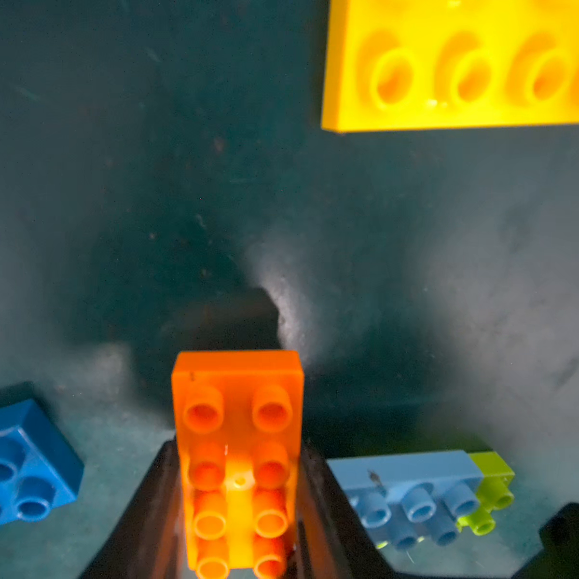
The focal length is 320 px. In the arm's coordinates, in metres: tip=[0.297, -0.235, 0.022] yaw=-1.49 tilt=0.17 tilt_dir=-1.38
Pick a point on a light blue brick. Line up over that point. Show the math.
Light blue brick: at (405, 482)
Spot straight below the gripper: (244, 466)
Error right in the picture ≈ 0.054 m
Error up in the picture ≈ -0.015 m
Picture right, in the arm's axes = (cos(yaw), sin(yaw)) = (cos(-1.49), sin(-1.49)) = (0.081, -0.997)
Picture up, in the arm's axes = (-sin(yaw), cos(yaw)) = (0.997, 0.081)
Move = error right × picture right + error up × picture up = 0.054 × (0.081, -0.997) + (-0.015) × (0.997, 0.081) = (-0.011, -0.055) m
Target = tip + move = (0.297, -0.235) + (-0.011, -0.055) = (0.286, -0.290) m
Distance to move = √((-0.011)² + (-0.055)²) = 0.056 m
Already lined up (within 0.02 m)? 0.056 ≥ 0.02, so no
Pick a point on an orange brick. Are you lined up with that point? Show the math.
Orange brick: at (236, 391)
Spot straight below the gripper: (244, 466)
Error right in the picture ≈ -0.002 m
Error up in the picture ≈ 0.032 m
Picture right, in the arm's axes = (cos(yaw), sin(yaw)) = (cos(-1.49), sin(-1.49)) = (0.081, -0.997)
Picture up, in the arm's axes = (-sin(yaw), cos(yaw)) = (0.997, 0.081)
Move = error right × picture right + error up × picture up = -0.002 × (0.081, -0.997) + 0.032 × (0.997, 0.081) = (0.032, 0.005) m
Target = tip + move = (0.297, -0.235) + (0.032, 0.005) = (0.329, -0.230) m
Distance to move = √(0.032² + 0.005²) = 0.032 m
Lined up (within 0.02 m)? 0.032 ≥ 0.02, so no
